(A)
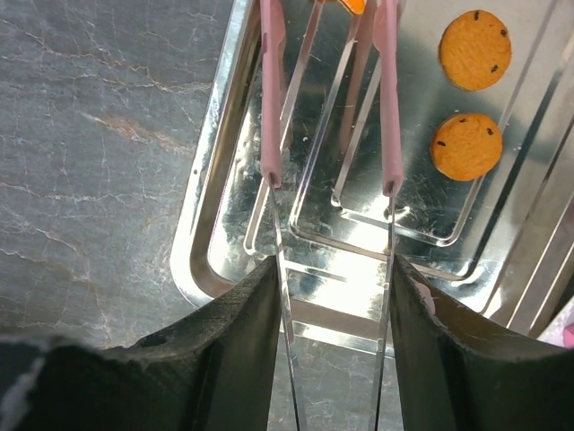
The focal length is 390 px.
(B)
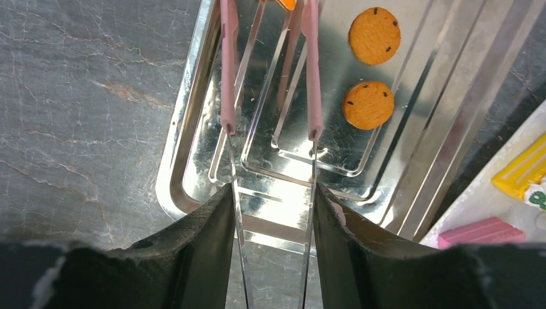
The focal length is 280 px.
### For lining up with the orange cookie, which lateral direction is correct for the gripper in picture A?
Right.

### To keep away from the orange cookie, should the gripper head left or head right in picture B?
Left.

